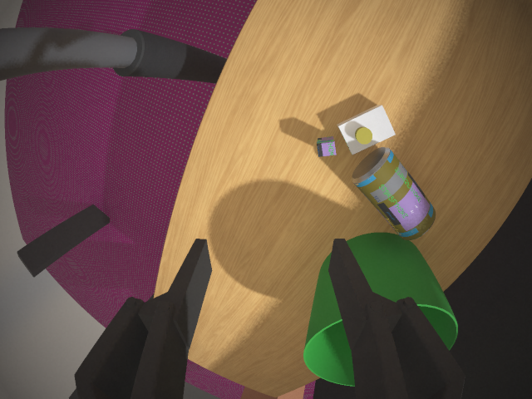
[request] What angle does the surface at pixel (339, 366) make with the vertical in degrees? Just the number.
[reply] 1
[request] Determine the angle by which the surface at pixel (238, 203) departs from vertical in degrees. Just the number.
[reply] 90
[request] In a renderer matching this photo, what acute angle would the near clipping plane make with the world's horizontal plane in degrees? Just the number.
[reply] 27
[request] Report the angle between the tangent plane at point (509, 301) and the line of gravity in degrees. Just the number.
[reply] 0
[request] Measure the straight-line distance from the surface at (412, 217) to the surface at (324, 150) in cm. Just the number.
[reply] 14.2
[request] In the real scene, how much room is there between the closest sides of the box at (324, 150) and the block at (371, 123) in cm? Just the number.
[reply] 1.2
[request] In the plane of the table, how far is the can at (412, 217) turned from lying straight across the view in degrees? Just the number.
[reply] 41
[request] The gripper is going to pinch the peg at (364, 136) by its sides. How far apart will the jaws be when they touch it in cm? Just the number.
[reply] 2.1
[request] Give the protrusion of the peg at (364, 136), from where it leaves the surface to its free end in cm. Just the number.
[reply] 1.3
